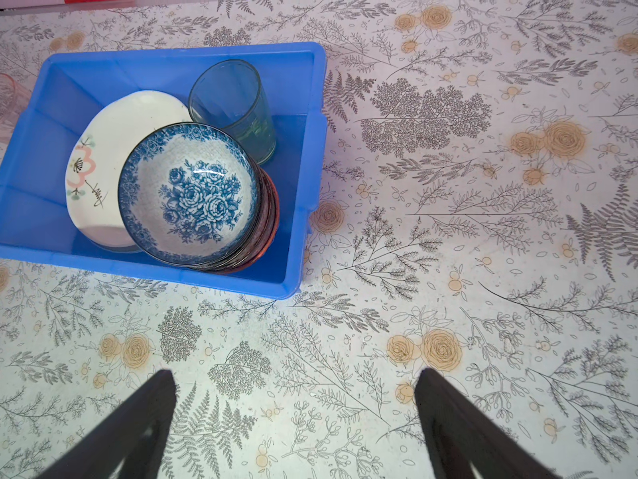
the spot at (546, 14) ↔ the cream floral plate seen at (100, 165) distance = 61.8cm
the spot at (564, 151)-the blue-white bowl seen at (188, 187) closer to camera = the blue-white bowl seen at (188, 187)
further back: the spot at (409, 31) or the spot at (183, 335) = the spot at (409, 31)
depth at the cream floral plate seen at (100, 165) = 34.3cm
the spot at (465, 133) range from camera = 34.3cm
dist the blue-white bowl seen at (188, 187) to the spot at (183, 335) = 17.6cm
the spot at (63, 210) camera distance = 33.8cm
